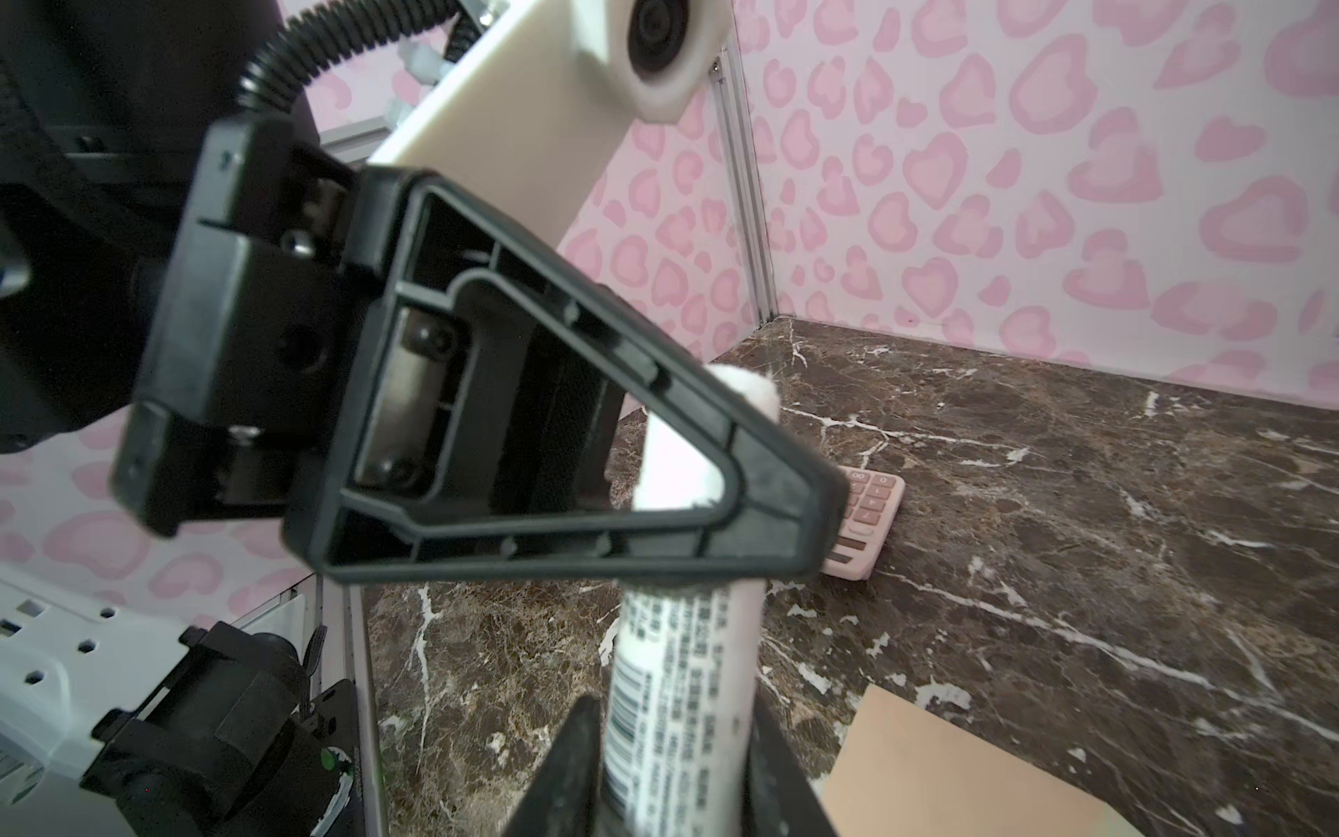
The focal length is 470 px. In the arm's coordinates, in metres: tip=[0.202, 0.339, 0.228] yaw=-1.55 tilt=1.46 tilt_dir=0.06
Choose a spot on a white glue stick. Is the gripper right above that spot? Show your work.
White glue stick: pixel (685, 652)
Where the gripper would land: (660, 688)
Gap right in the image: about 0.011 m
Gap up in the image: about -0.006 m, ignoring height (the point only appears above the landing spot because of the viewpoint)
Image right, in the arm's axes = (cos(yaw), sin(yaw)) = (cos(-1.55), sin(-1.55)) = (0.021, -1.000)
Image up, in the arm's axes = (-sin(yaw), cos(yaw)) = (1.000, 0.021)
Move = gap right * image right + gap up * image up = 0.011 * (0.021, -1.000) + (-0.006) * (1.000, 0.021) = (-0.006, -0.011) m
Goal = tip + move = (0.202, 0.339) + (-0.006, -0.011) = (0.196, 0.328) m
Length of the move = sqrt((-0.006)^2 + (-0.011)^2) = 0.013 m
Lined up (within 0.02 m)? 0.013 < 0.02, so yes
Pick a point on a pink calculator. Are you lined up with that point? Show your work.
Pink calculator: pixel (876, 489)
Where the gripper would land: (660, 688)
Gap right in the image: about 0.126 m
Gap up in the image: about 0.255 m
Image right, in the arm's axes = (cos(yaw), sin(yaw)) = (cos(-1.55), sin(-1.55)) = (0.021, -1.000)
Image up, in the arm's axes = (-sin(yaw), cos(yaw)) = (1.000, 0.021)
Move = gap right * image right + gap up * image up = 0.126 * (0.021, -1.000) + 0.255 * (1.000, 0.021) = (0.258, -0.121) m
Goal = tip + move = (0.202, 0.339) + (0.258, -0.121) = (0.460, 0.218) m
Length of the move = sqrt(0.258^2 + (-0.121)^2) = 0.285 m
Lined up (within 0.02 m)? 0.285 >= 0.02, so no
